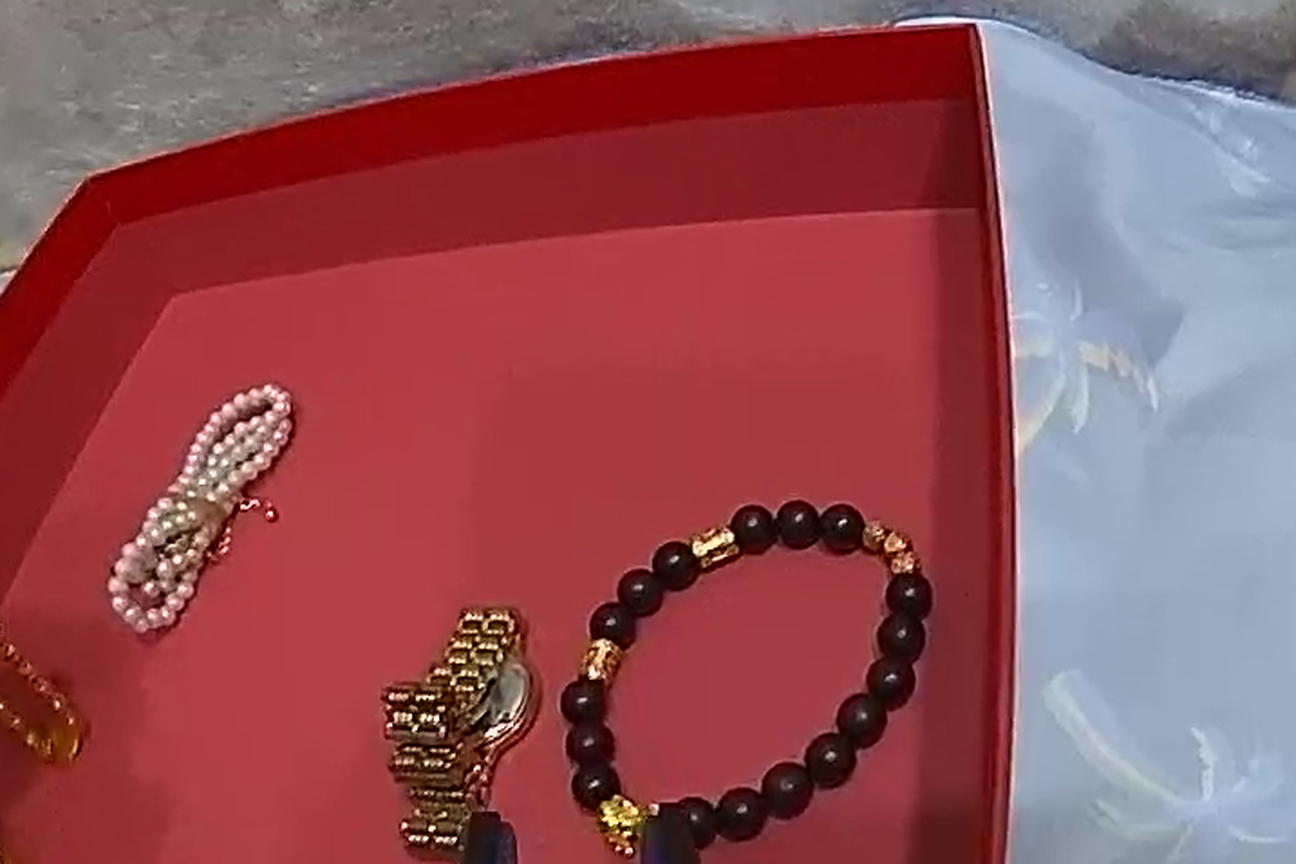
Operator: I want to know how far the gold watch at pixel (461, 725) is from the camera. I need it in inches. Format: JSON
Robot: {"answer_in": 7.5}
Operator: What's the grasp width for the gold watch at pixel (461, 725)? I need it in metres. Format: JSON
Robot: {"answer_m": 0.023}
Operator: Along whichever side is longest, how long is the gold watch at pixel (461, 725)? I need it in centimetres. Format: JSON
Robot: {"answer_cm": 4.1}
